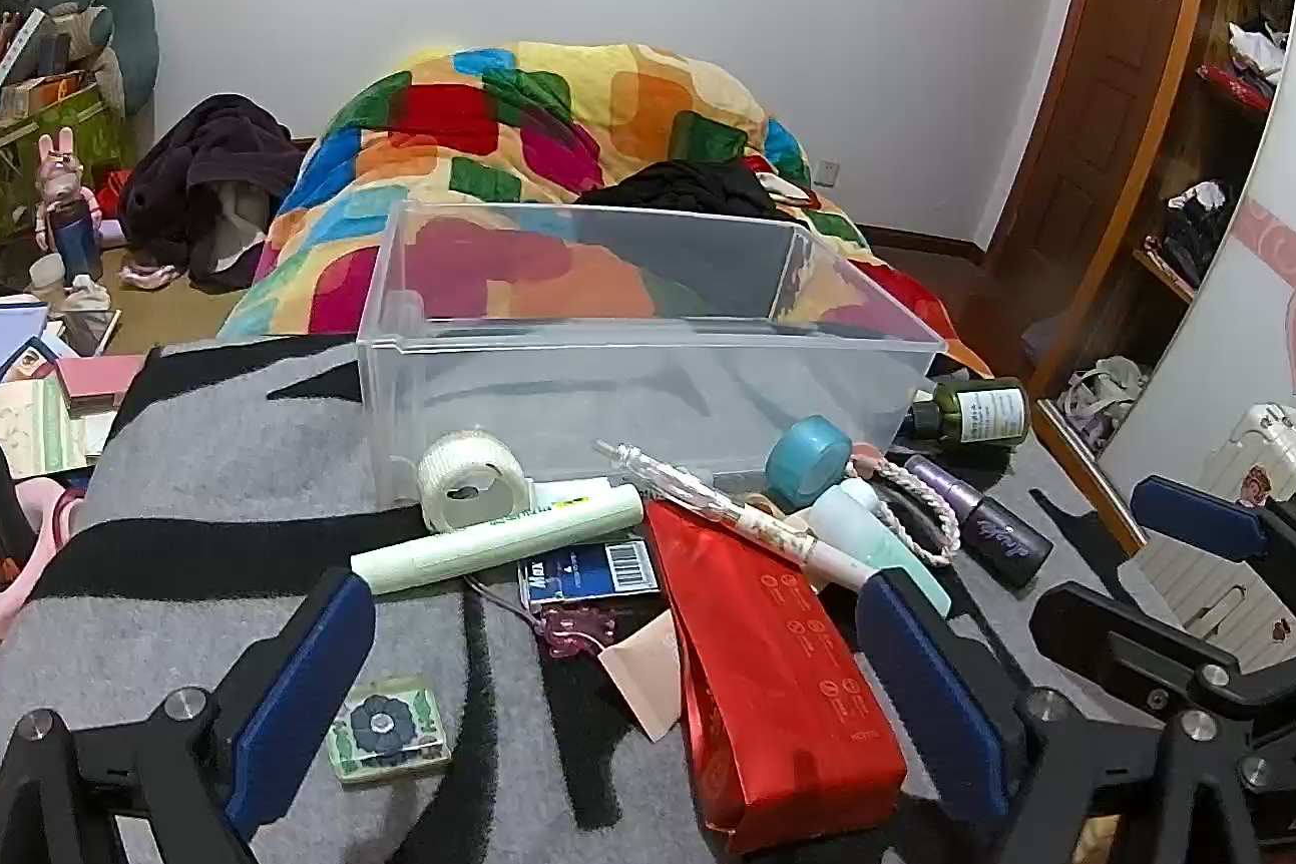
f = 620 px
**Estimate the white roll at (468, 477)'s real width, not how big it looks in the image. Answer in millimeters. No need to be exact. Digits only.**
36

**How far away does the white roll at (468, 477) sit from the point where this was shot? Answer in millimeters. No need to be exact. Digits only.**
207

